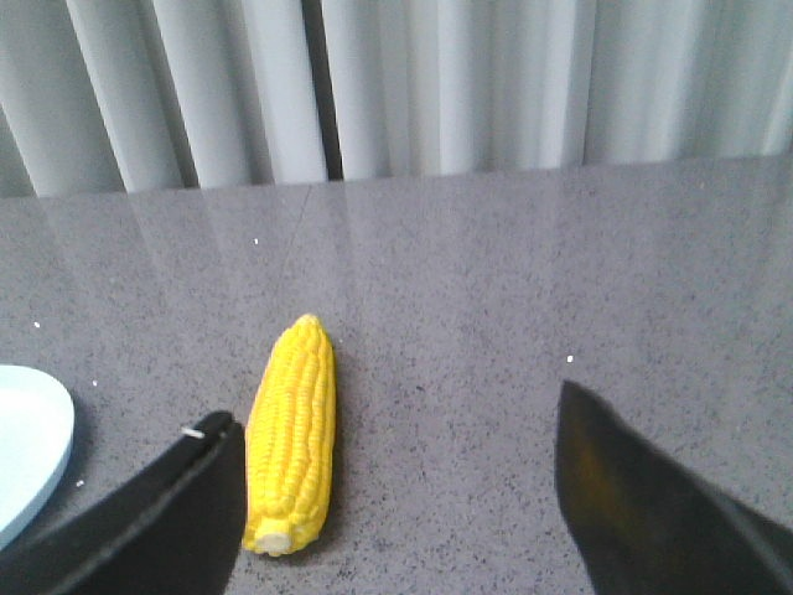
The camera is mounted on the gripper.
If the gripper must move toward the corn, should it shift right or left in this view?
=> left
Would someone who claims the plate at [37, 409] lies right of the image centre be mistaken?
=> yes
